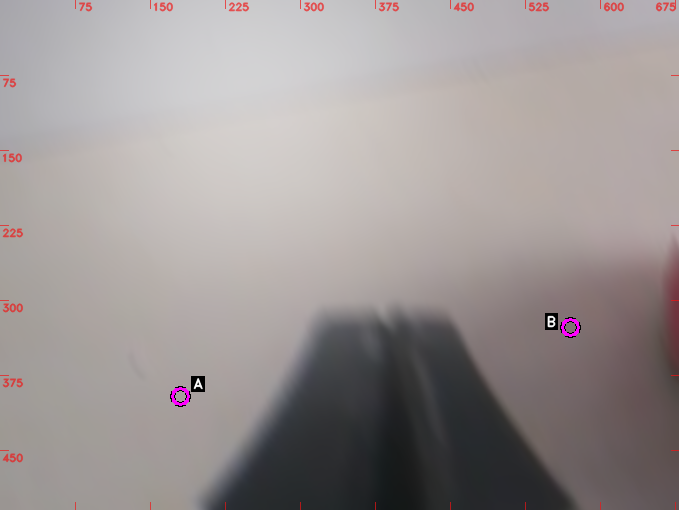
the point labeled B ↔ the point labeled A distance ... 179 millimeters
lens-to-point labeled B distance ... 562 millimeters
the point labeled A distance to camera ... 503 millimeters
